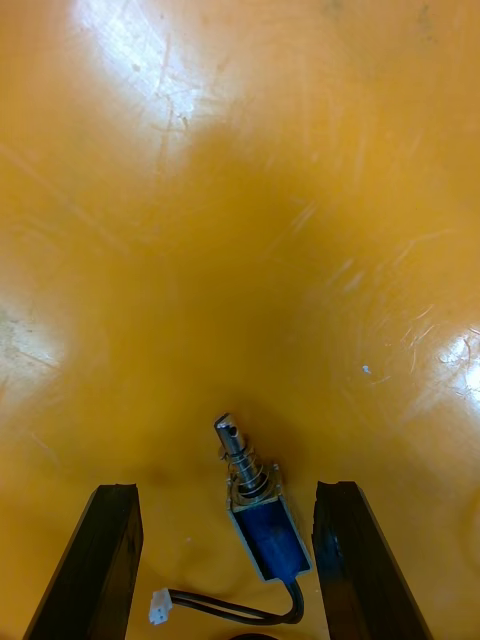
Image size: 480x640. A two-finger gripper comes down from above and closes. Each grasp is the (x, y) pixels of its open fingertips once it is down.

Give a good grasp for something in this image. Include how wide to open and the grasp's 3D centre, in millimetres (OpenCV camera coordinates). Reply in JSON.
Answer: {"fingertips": [[212, 544], [337, 509]], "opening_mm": 38, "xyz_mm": [13, 63, 114]}

